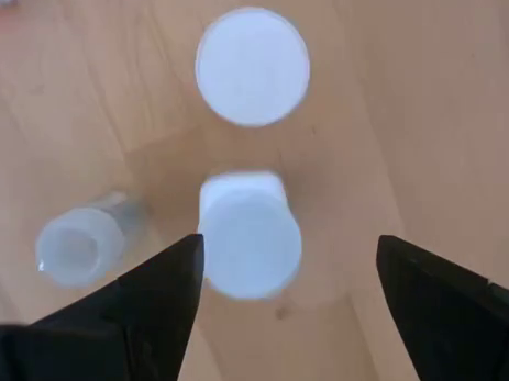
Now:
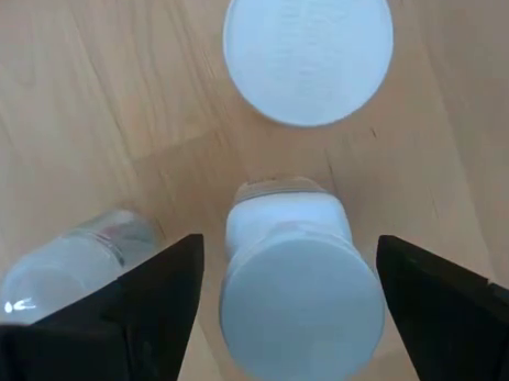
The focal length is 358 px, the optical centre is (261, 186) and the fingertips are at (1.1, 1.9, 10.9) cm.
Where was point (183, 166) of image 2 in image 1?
[164, 156]
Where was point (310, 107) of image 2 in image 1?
[256, 109]
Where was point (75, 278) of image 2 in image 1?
[94, 238]
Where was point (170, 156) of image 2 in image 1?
[155, 149]
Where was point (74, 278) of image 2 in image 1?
[93, 238]
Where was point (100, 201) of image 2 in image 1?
[98, 185]
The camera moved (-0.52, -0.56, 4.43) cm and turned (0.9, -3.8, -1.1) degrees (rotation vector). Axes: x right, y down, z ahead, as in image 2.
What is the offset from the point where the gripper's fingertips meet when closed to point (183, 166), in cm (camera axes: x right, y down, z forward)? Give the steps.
In image 1: (164, 156)
Lens distortion: small
Corrected for the turn = (164, 156) rotated by (-0.9, 3.8, 1.1) degrees = (190, 160)
Parallax in x = 190 - 183 = 7 px, too small to triangulate
Depth by eye ≈ 16.0 cm
Right of the camera = (x - centre x) × depth / focal length = (183 - 261) × 16.0 / 358 = -3.5 cm
Down from the camera = (y - centre y) × depth / focal length = (166 - 186) × 16.0 / 358 = -0.9 cm
Offset = (right, down, depth) - fingertips = (-3.5, -0.9, 16.0) - (1.1, 1.9, 10.9) = (-4.6, -2.8, 5.1) cm
If I closed now, would that point be between the fingertips? no
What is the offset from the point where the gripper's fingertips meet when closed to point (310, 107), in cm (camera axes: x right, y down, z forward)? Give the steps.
In image 1: (256, 109)
Lens distortion: small
Corrected for the turn = (256, 109) rotated by (-0.9, 3.8, 1.1) degrees = (281, 115)
Parallax in x = 281 - 310 = -29 px
Pixels from centre = 281 - 261 = 20 px
Depth = (focal length × move right - pixels from centre × move ahead) / parallax = (358 × (-0.52) - 20 × 4.43) / (-29) = (-186.16 - 88.6) / (-29) = -274.76 / (-29) = 9.5 cm
Right of the camera = (x - centre x) × depth / focal length = (310 - 261) × 9.5 / 358 = 1.3 cm
Down from the camera = (y - centre y) × depth / focal length = (107 - 186) × 9.5 / 358 = -2.1 cm
Offset = (right, down, depth) - fingertips = (1.3, -2.1, 9.5) - (1.1, 1.9, 10.9) = (0.2, -4.0, -1.4) cm
If I closed now, would that point be between the fingertips? no
